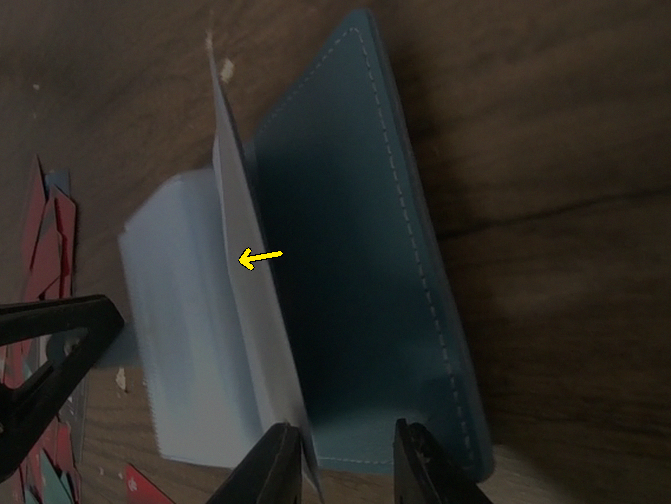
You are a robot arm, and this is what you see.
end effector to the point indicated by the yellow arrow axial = 41 mm
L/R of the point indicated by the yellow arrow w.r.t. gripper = left
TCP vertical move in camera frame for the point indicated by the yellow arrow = up
